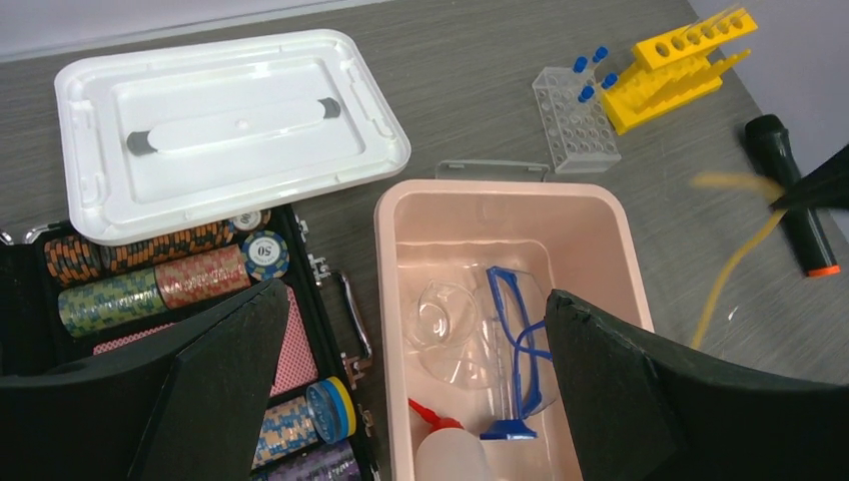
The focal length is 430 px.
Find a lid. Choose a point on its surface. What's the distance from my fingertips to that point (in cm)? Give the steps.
Where the fingertips would meet: at (415, 295), depth ≈ 14.9 cm
Lid: at (216, 130), depth ≈ 42.2 cm
Ahead = object depth - fingertip depth = 42.2 - 14.9 = 27.3 cm
Right of the fingertips ≈ -20.0 cm
Down from the fingertips ≈ -12.7 cm
Distance = sqrt(ahead^2 + right^2 + down^2) = sqrt(27.3^2 + (-20.0)^2 + (-12.7)^2) = 36.1 cm
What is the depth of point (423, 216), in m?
0.37
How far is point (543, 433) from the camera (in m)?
0.43
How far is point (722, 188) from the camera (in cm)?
61.6
